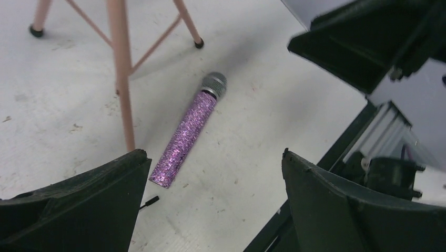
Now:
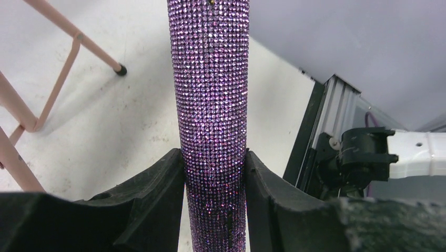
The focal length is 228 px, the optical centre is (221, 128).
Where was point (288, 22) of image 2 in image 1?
hidden
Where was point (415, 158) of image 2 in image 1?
[438, 199]
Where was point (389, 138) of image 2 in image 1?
[417, 173]
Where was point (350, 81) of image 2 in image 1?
[404, 111]
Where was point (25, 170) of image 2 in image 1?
[128, 101]
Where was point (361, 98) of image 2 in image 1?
[410, 132]
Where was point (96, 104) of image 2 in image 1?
[173, 66]
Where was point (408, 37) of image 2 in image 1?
out of view
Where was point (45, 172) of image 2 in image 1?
hidden
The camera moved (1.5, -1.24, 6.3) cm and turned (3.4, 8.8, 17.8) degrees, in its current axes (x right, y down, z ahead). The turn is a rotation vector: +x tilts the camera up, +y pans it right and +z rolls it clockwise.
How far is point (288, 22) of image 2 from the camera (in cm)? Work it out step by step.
Same point in image 1: hidden, so can't triangulate
Depth by eye ≈ 58.6 cm
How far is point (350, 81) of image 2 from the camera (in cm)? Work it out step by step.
Same point in image 1: (404, 111)
Lens distortion: small
Corrected for the turn = (404, 111) rotated by (-3.4, -8.8, -17.8) degrees = (342, 81)
Parallax in x = 342 - 350 = -8 px, too small to triangulate
Depth by eye ≈ 63.2 cm
